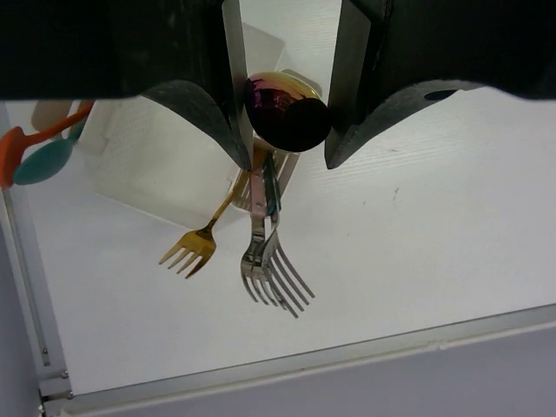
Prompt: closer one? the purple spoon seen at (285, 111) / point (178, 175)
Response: purple spoon seen at (285, 111)

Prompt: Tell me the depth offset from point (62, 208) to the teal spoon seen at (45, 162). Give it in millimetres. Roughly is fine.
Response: -192

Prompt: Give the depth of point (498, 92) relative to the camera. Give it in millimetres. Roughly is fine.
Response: 434

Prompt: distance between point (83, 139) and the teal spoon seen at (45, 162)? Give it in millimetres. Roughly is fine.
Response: 57

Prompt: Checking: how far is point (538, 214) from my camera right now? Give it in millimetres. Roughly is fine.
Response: 455

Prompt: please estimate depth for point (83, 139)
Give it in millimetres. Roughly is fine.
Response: 273

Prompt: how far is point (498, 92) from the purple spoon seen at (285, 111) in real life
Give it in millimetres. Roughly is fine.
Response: 431

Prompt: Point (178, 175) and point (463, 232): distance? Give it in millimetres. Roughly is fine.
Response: 374

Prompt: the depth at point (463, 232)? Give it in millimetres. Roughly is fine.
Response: 450

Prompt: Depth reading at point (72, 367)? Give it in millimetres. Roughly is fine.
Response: 431

